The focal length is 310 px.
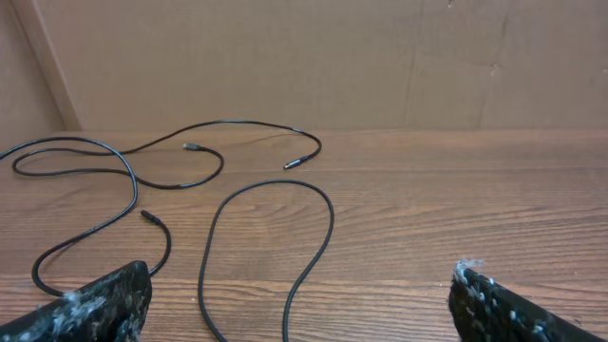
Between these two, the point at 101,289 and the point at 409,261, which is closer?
the point at 101,289

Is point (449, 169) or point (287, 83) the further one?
point (287, 83)

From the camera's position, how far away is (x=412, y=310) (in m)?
0.268

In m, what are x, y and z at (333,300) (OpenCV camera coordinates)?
(0.026, 0.116, 0.280)

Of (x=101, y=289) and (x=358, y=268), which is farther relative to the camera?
(x=358, y=268)

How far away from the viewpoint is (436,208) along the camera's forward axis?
1.279 feet

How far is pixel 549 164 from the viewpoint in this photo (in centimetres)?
47.9

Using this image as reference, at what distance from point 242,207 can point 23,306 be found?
22.8cm

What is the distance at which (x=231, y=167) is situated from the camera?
493 millimetres

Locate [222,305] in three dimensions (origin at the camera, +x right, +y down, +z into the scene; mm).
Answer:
(-75, 121, 278)

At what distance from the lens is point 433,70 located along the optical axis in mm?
557

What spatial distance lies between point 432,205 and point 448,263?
0.099 meters

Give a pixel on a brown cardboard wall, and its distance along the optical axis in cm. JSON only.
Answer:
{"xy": [304, 57], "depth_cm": 55.3}

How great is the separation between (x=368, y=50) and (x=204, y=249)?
1.398 ft

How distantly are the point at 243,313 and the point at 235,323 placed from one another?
0.035 ft

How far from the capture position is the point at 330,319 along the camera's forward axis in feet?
0.864

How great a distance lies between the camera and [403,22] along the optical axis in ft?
1.706

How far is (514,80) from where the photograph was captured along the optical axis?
1.838ft
